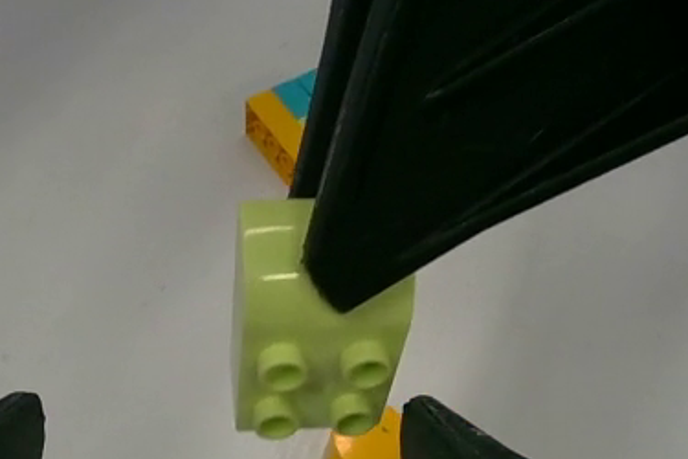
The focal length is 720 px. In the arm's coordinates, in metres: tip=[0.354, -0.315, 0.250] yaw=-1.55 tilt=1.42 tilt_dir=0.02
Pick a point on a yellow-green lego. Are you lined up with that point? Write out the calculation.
Yellow-green lego: at (312, 364)
Going straight down, the gripper lands at: (215, 410)
Error right in the image ≈ 0.018 m
Error up in the image ≈ 0.000 m
Image right, in the arm's axes = (cos(yaw), sin(yaw)) = (cos(-1.55), sin(-1.55)) = (0.021, -1.000)
Image up, in the arm's axes = (-sin(yaw), cos(yaw)) = (1.000, 0.021)
Move = error right × image right + error up × image up = 0.018 × (0.021, -1.000) + 0.000 × (1.000, 0.021) = (0.000, -0.018) m
Target = tip + move = (0.354, -0.315) + (0.000, -0.018) = (0.354, -0.333) m
Length of the move = √(0.000² + (-0.018)²) = 0.018 m
Lined up (within 0.02 m)? 0.018 < 0.02, so yes
